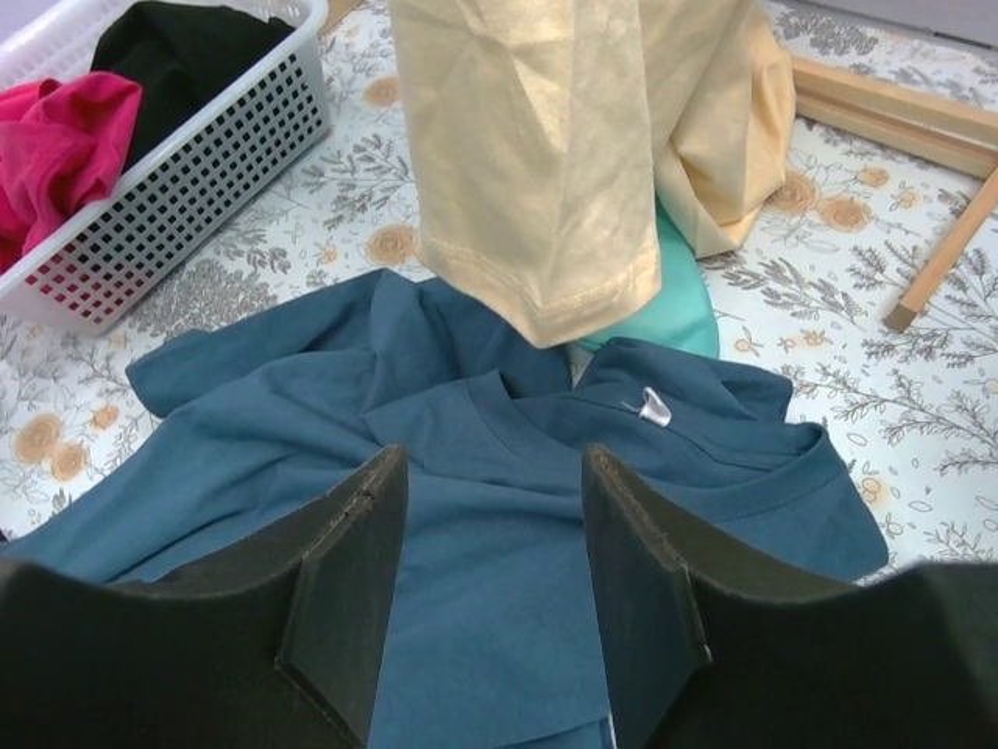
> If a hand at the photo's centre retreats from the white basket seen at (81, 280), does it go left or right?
Right
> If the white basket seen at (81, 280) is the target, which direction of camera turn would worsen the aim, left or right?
Right
